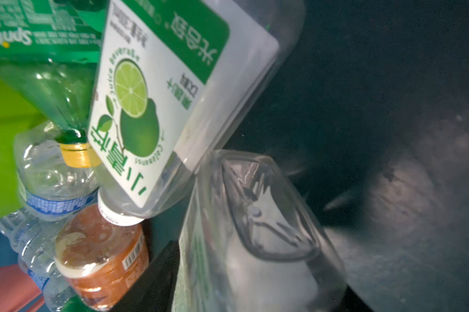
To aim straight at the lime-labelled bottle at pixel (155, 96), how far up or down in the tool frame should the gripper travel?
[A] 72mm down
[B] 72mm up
B
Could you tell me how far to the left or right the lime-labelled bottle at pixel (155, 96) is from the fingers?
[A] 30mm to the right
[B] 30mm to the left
B
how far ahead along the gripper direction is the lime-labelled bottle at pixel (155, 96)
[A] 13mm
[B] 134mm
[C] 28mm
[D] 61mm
A
